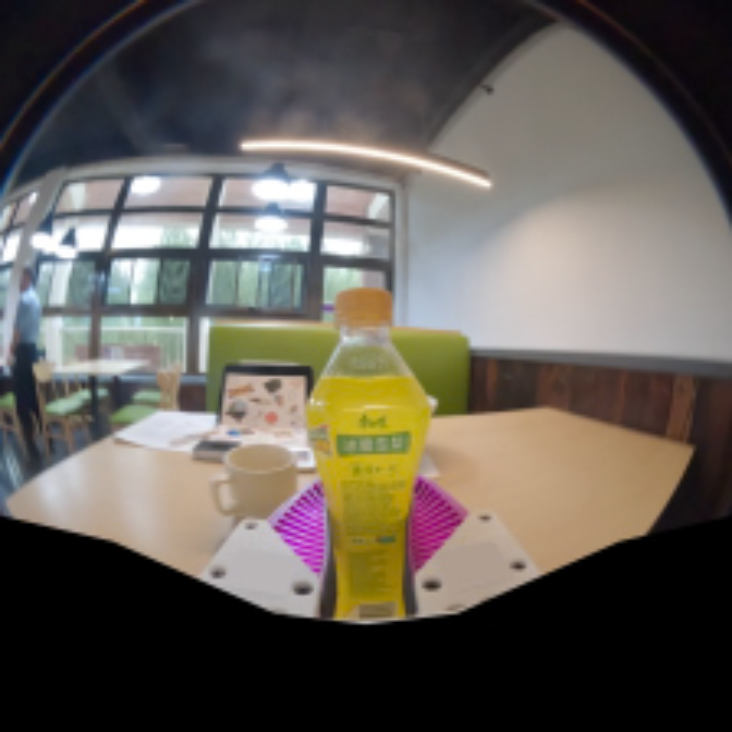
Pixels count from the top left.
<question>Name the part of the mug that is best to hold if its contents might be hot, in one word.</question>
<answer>Handle</answer>
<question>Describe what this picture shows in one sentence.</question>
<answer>A bottle of yellow drink with an orange cap stands close to the camera at a light wooden table, with a mug, papers and a sticker-covered laptop behind it in a room with large windows.</answer>
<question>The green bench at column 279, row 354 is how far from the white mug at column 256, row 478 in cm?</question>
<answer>100</answer>
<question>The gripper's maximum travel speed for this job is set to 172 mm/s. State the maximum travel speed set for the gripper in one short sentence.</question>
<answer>The gripper's maximum travel speed is set to 172 mm/s.</answer>
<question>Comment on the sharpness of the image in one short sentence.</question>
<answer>The image is somewhat soft and low in resolution, so fine details are blurry.</answer>
